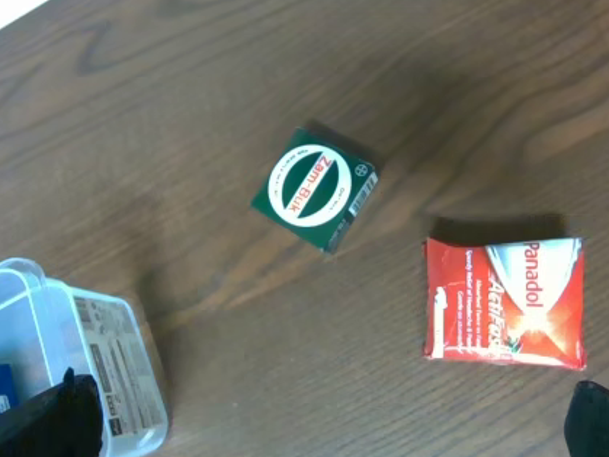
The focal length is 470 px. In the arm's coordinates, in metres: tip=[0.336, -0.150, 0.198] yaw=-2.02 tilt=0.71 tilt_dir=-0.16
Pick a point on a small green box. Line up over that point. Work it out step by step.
Small green box: at (313, 195)
Spot straight below the gripper: (415, 381)
Offset right in the image ≈ -0.059 m
Offset up in the image ≈ 0.115 m
Image right, in the arm's axes = (cos(yaw), sin(yaw)) = (cos(-2.02), sin(-2.02)) = (-0.434, -0.901)
Image up, in the arm's axes = (-sin(yaw), cos(yaw)) = (0.901, -0.434)
Move = offset right × image right + offset up × image up = -0.059 × (-0.434, -0.901) + 0.115 × (0.901, -0.434) = (0.129, 0.003) m
Goal = tip + move = (0.336, -0.150) + (0.129, 0.003) = (0.465, -0.147) m
Length of the move = √(0.129² + 0.003²) = 0.129 m
Lined up already (within 0.02 m)? 0.129 ≥ 0.02, so no
